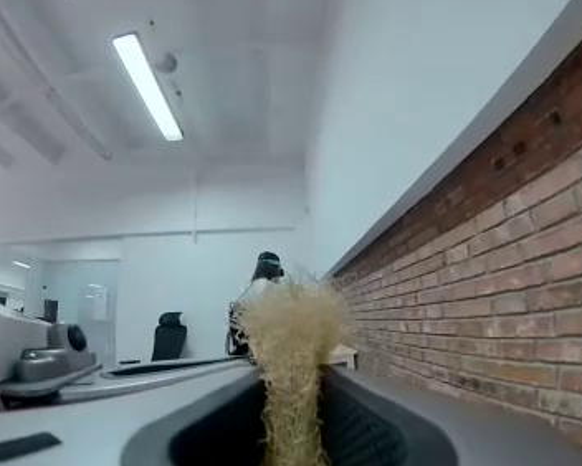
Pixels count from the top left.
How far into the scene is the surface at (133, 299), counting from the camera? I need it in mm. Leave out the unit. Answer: 2659
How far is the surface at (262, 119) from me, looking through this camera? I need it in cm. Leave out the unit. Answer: 279.5
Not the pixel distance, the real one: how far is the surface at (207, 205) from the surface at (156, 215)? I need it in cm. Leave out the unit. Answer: 69.3
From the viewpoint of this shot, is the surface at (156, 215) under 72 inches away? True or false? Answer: False
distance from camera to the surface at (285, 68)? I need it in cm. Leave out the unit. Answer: 206.7
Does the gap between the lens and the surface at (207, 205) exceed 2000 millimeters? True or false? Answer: True
